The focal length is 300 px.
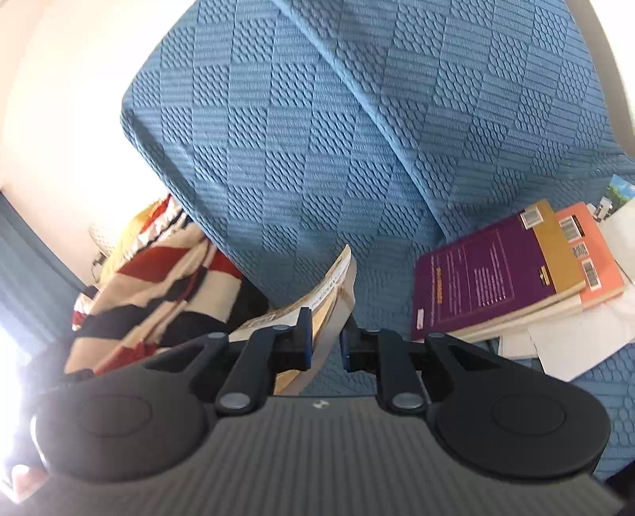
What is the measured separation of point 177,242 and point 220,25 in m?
0.478

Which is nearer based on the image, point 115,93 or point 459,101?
point 459,101

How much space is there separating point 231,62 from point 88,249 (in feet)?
8.202

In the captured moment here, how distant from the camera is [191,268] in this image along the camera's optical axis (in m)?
0.587

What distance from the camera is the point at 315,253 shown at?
1.621 feet

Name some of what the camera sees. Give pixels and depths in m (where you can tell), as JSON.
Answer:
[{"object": "blanket", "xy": [158, 278], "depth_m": 0.581}, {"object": "purple book", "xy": [488, 273], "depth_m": 0.311}, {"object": "tan paperback", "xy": [333, 293]}, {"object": "orange book", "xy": [595, 254]}]

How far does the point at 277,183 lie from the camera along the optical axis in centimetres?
43.4

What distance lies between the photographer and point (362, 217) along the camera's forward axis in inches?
17.46

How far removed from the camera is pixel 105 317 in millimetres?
516

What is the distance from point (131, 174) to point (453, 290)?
1782 mm

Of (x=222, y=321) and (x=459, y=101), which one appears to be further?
(x=222, y=321)

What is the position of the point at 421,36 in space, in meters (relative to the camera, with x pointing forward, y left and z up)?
(0.268, -0.117, 0.265)

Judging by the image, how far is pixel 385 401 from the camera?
0.190 ft

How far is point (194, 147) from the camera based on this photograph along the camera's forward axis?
414 millimetres

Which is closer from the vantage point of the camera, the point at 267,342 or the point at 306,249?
the point at 267,342

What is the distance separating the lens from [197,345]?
0.082m

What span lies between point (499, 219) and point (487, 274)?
0.387 ft

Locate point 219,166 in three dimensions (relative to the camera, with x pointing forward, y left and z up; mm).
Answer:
(430, 167, 143)
